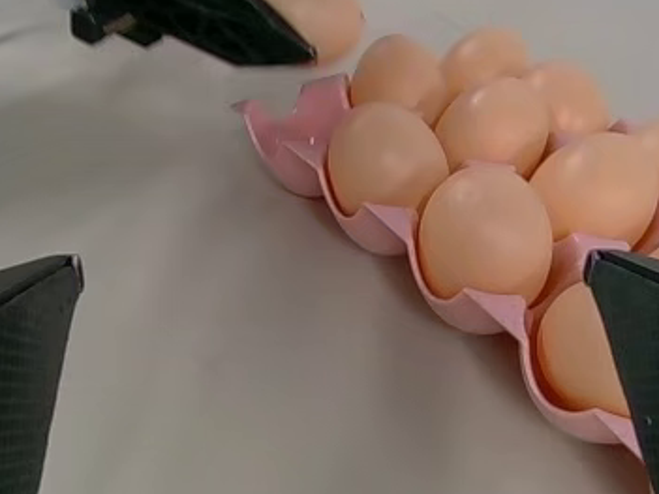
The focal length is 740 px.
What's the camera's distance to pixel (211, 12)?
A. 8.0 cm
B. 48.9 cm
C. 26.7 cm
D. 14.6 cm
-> C. 26.7 cm
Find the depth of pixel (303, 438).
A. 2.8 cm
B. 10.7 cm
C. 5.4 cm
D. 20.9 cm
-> D. 20.9 cm
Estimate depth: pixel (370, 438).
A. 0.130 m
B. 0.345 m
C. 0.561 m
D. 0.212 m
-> D. 0.212 m
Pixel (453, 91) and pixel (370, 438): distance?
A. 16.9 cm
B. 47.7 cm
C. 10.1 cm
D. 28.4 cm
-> A. 16.9 cm
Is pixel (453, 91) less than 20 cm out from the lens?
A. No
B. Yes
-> A. No
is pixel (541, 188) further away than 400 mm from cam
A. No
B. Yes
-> A. No
